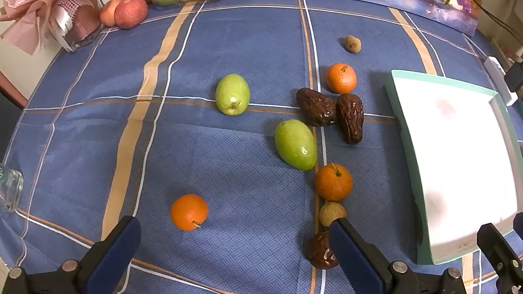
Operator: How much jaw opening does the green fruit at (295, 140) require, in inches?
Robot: approx. 1.5in
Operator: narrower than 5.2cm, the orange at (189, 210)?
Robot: yes
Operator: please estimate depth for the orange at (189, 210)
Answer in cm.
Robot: approx. 18.9cm
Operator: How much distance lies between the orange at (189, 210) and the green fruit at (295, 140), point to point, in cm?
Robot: approx. 11.3cm
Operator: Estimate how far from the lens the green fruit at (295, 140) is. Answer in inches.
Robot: approx. 7.8in
